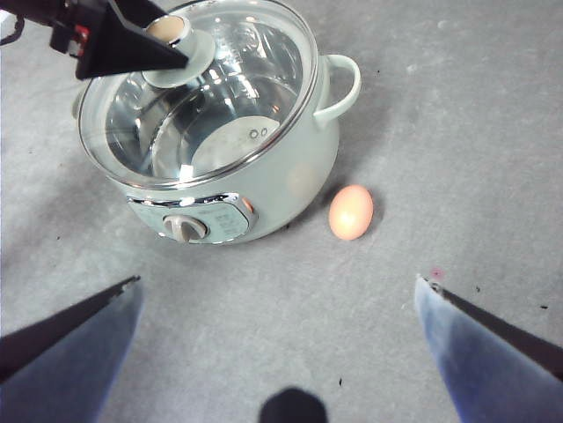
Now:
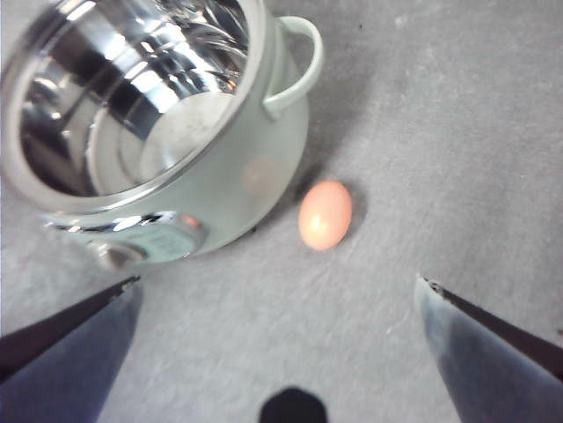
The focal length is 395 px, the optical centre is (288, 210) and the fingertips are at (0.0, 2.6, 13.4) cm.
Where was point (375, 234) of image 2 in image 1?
[391, 231]
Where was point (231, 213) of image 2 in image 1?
[277, 205]
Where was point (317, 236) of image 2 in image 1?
[344, 229]
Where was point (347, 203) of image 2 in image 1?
[369, 204]
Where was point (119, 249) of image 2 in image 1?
[190, 224]
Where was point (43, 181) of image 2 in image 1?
[120, 161]
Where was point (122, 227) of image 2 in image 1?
[193, 204]
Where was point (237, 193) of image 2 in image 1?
[283, 189]
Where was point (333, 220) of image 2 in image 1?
[358, 217]
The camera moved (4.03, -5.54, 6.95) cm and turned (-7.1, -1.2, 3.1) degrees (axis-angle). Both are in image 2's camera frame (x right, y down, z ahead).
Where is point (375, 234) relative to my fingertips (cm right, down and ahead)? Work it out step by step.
In image 1: (391, 231)
Lens distortion: small
Without the rotation = (391, 231) rotated by (7.1, 1.2, -3.1) degrees = (400, 176)
Shift in y = 176 - 234 = -58 px
Pixels from centre = 176 - 210 = -34 px
Depth = (focal length * move down - pixels from centre * move ahead) / shift = (395 * (-5.54) - (-34) * 6.95) / (-58) = (-2188.3 - (-236.3)) / (-58) = -1952 / (-58) = 33.7 cm
Right of the camera = (x - centre x) * depth / focal length = (375 - 288) * 33.7 / 395 = 7.4 cm
Down from the camera = (y - centre y) * depth / focal length = (234 - 210) * 33.7 / 395 = 2.0 cm
Offset = (right, down, depth) - fingertips = (7.4, 2.0, 33.7) - (0.0, 2.6, 13.4) = (7.4, -0.6, 20.3) cm
Between the fingers? no
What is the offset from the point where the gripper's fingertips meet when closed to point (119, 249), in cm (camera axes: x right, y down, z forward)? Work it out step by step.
In image 1: (190, 224)
Lens distortion: small
Without the rotation = (190, 224) rotated by (7.1, 1.2, -3.1) degrees = (198, 180)
Shift in x = 198 - 119 = 79 px
Pixels from centre = 198 - 288 = -90 px
Depth = (focal length * move right - pixels from centre * move ahead) / shift = (395 * 4.03 - (-90) * 6.95) / 79 = (1591.85 - (-625.5)) / 79 = 2217.35 / 79 = 28.1 cm
Right of the camera = (x - centre x) * depth / focal length = (119 - 288) * 28.1 / 395 = -12.0 cm
Down from the camera = (y - centre y) * depth / focal length = (249 - 210) * 28.1 / 395 = 2.8 cm
Offset = (right, down, depth) - fingertips = (-12.0, 2.8, 28.1) - (0.0, 2.6, 13.4) = (-12.0, 0.2, 14.7) cm
Between the fingers? no
